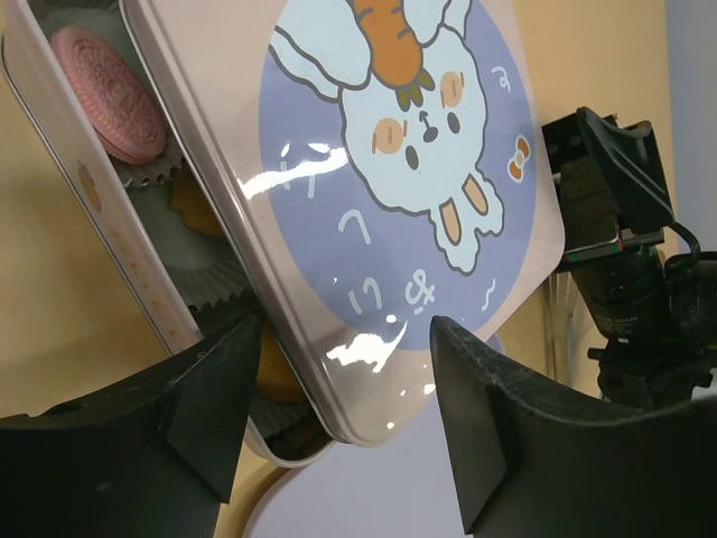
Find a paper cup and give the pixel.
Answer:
(168, 179)

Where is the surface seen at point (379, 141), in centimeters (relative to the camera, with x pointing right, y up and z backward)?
(0.7, 5.1, -16.6)

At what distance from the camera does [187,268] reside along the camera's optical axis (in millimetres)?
177

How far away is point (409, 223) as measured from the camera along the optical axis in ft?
0.580

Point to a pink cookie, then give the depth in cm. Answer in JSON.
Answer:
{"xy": [110, 79], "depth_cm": 13.4}

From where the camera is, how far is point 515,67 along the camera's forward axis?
23.3cm

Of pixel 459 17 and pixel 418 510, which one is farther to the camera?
pixel 418 510

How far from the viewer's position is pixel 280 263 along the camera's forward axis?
13.6 cm

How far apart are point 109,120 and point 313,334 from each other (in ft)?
0.299

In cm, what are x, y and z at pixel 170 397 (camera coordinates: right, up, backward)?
(-3.9, -2.5, -8.9)

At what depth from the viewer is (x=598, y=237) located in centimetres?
26.3

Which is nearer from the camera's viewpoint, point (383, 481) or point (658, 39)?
point (383, 481)

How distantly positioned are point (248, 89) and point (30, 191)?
89 millimetres

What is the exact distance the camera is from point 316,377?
0.479 feet

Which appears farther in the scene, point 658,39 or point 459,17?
point 658,39

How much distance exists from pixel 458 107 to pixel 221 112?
11.8cm

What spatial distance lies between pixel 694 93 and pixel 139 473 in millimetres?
776

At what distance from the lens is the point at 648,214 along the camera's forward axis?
0.811 ft

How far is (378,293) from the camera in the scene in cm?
16.4
